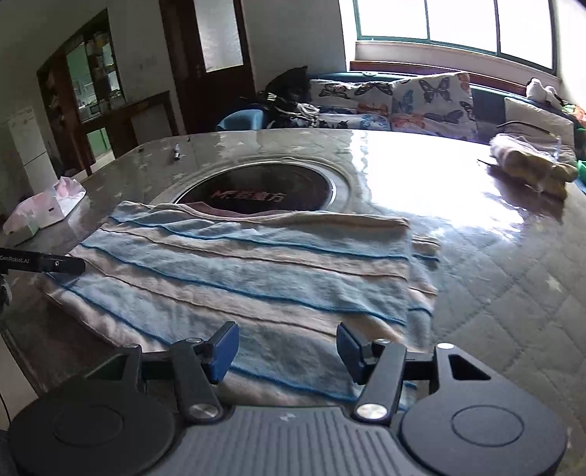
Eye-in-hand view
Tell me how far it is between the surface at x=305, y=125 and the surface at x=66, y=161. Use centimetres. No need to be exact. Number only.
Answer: 442
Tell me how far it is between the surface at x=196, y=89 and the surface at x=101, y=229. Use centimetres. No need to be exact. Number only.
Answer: 282
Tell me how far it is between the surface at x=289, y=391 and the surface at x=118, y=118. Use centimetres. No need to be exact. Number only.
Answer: 301
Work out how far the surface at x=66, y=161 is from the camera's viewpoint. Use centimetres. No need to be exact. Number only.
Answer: 359
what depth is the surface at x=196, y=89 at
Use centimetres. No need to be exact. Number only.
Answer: 258
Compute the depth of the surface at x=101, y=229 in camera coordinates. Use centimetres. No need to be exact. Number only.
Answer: 33
